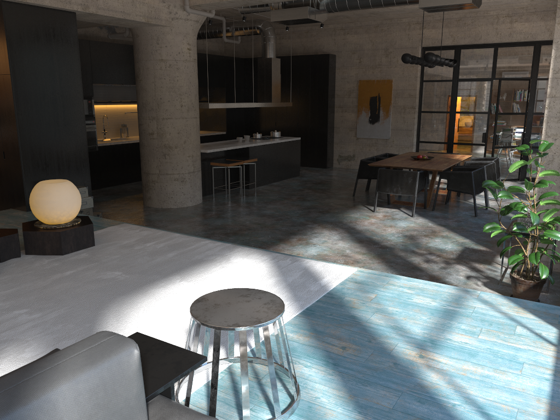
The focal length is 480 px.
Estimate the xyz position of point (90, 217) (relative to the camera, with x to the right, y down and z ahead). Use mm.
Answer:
(-2347, 91, 6006)

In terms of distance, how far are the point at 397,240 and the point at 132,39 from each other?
5.56 m

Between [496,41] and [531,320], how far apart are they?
9.47m

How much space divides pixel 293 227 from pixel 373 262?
1832 mm

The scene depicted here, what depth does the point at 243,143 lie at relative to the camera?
10312 millimetres

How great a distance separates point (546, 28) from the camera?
1037cm

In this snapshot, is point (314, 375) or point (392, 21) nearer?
point (314, 375)

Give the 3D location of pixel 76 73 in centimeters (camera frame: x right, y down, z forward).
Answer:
(-279, -188, 666)

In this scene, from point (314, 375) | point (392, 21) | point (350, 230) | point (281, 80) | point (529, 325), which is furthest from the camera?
point (281, 80)

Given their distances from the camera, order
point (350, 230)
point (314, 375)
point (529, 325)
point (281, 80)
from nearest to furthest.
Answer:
point (314, 375) → point (529, 325) → point (350, 230) → point (281, 80)

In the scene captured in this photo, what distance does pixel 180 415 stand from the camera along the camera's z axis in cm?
165

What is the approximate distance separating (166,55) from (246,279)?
5.34 meters

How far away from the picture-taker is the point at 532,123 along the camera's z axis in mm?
11058

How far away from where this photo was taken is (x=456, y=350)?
285 cm

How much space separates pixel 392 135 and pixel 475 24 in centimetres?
316

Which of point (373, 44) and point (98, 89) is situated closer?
point (98, 89)

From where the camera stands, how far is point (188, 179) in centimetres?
860

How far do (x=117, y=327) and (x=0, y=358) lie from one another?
0.66 m

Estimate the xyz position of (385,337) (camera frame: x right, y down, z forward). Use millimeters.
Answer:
(654, 790, 2999)

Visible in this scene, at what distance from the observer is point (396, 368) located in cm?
266

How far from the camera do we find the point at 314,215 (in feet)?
26.4

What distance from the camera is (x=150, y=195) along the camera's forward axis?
8.59 metres

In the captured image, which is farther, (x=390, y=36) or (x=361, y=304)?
(x=390, y=36)
